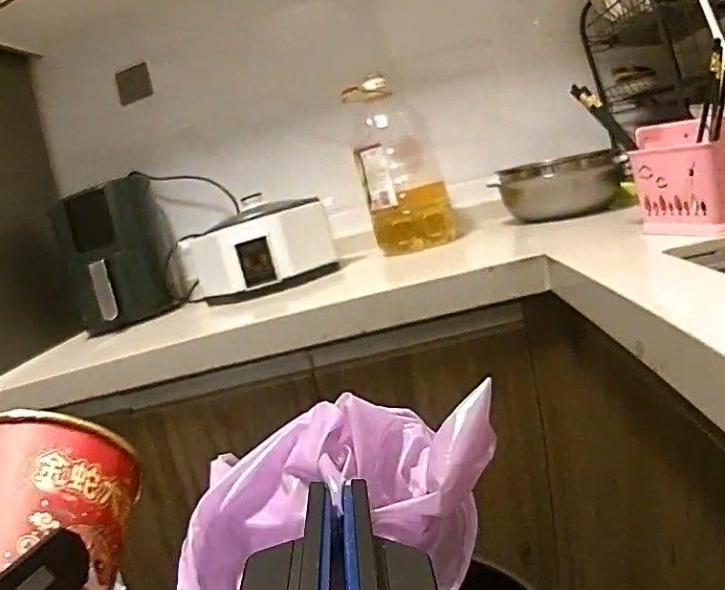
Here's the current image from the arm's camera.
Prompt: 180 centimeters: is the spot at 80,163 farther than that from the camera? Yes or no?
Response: no

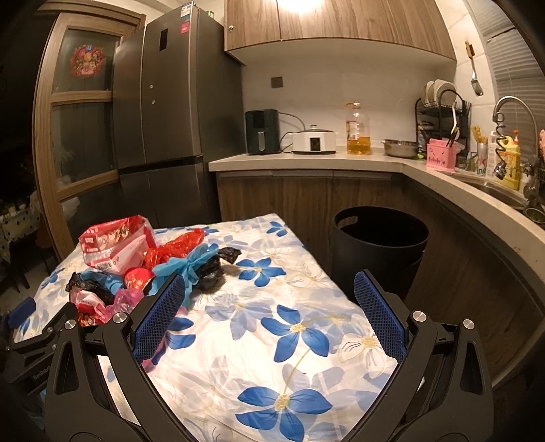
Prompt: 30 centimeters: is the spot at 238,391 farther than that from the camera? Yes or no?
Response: no

